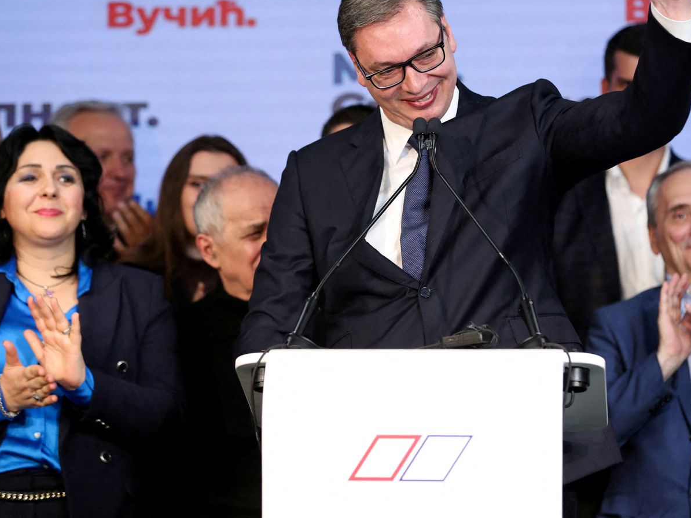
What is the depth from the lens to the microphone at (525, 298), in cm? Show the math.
Opposite edges: (426, 123), (538, 348)
Physical span across the line of sight: about 42.8 cm
Span in pixels = sqrt((538 - 426)^2 + (348 - 123)^2) = 251 px
Focal length: about 2290 px
Distance = focal length * physical span / span in pixels = 2290 * 42.8 / 251 = 390.5 cm
